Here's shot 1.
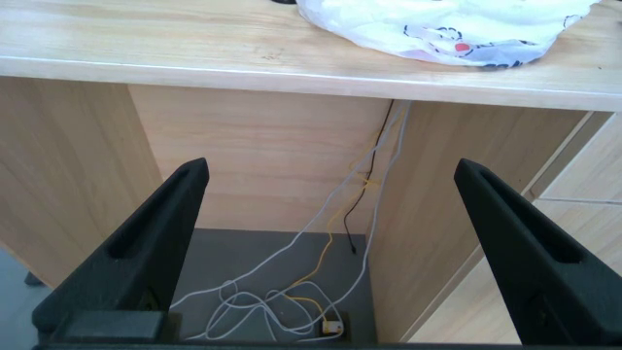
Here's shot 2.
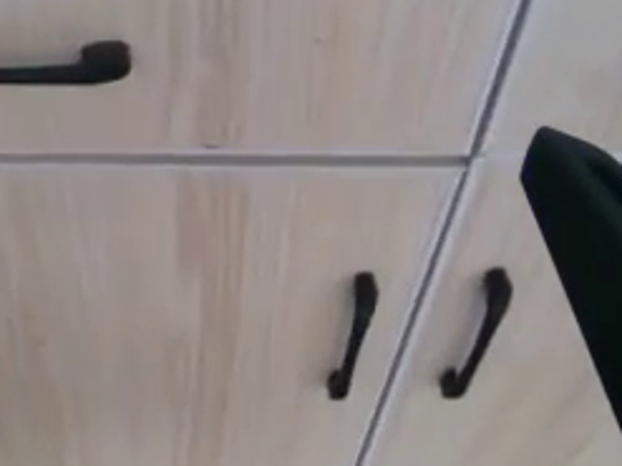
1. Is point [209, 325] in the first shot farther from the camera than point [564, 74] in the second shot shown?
yes
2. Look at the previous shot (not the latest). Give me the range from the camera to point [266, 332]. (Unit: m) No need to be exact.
1.03
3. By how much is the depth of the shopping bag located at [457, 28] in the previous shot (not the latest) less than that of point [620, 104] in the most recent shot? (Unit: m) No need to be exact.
0.16
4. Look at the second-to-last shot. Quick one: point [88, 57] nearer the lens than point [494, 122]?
yes
